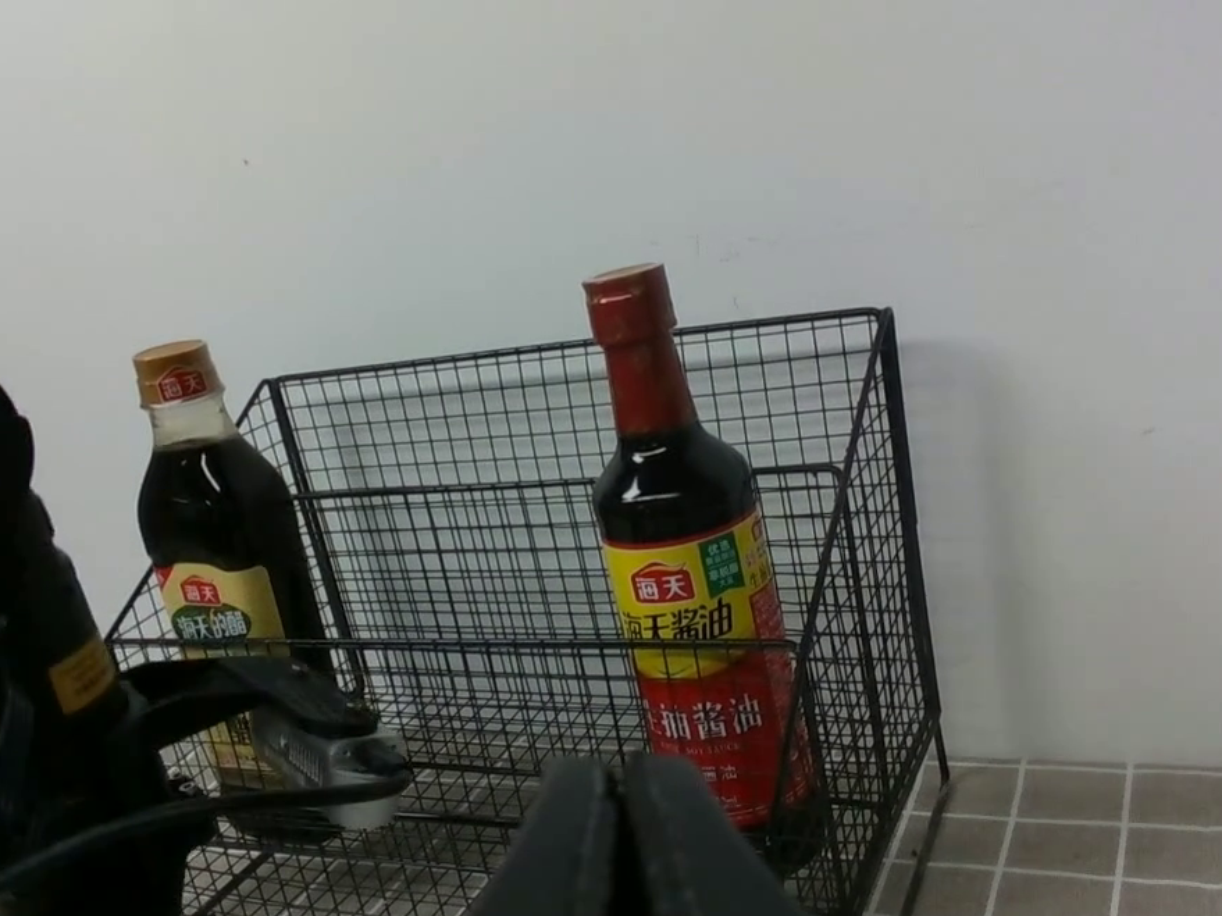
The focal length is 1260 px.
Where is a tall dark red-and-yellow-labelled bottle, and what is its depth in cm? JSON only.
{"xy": [679, 512], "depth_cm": 48.2}
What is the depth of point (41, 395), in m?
0.834
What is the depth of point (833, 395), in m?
0.611
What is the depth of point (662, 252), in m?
0.618
